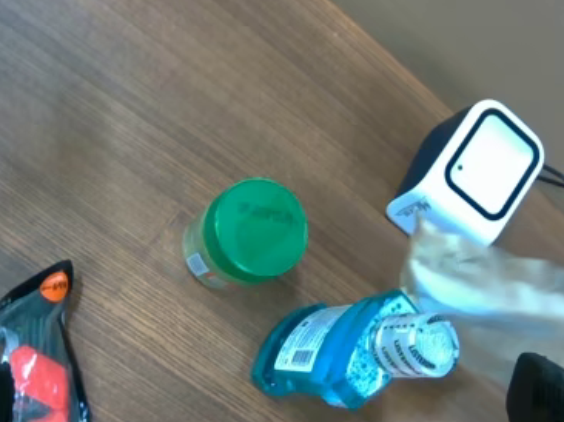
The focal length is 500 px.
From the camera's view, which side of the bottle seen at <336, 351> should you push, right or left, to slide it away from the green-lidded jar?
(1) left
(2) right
(1)
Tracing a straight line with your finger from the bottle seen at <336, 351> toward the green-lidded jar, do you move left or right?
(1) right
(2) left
(2)
